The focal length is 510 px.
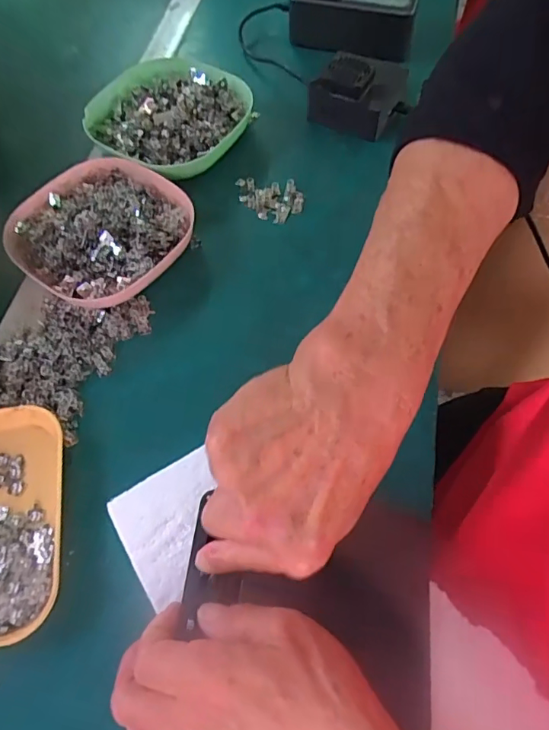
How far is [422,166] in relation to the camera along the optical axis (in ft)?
0.764

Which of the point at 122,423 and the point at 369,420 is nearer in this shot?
the point at 369,420

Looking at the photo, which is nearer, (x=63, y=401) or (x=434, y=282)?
(x=434, y=282)

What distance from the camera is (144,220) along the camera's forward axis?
408 mm

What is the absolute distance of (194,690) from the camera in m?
0.224

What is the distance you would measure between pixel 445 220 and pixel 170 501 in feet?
0.731

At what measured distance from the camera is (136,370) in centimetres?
38.3

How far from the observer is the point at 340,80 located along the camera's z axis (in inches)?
18.20

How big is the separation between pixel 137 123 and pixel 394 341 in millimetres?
374

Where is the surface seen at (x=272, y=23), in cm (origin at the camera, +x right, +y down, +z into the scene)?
(-0.2, -37.7, 56.0)

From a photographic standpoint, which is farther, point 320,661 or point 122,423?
point 122,423

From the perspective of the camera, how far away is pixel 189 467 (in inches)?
12.86

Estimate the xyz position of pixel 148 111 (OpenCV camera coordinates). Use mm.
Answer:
(-117, -235, 471)

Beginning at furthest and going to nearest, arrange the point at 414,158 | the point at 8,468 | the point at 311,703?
the point at 8,468 > the point at 414,158 > the point at 311,703

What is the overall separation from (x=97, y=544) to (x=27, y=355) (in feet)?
0.488

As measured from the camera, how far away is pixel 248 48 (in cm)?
55.9

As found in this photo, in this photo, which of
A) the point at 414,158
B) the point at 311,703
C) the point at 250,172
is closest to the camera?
the point at 311,703

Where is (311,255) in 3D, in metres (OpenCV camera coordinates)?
(0.032, -0.093, 0.431)

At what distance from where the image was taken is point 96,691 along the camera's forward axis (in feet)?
0.948

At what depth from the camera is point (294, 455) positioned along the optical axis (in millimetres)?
217

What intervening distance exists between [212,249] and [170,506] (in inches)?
8.52

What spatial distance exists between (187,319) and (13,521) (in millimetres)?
184

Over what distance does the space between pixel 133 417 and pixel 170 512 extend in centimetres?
8.7
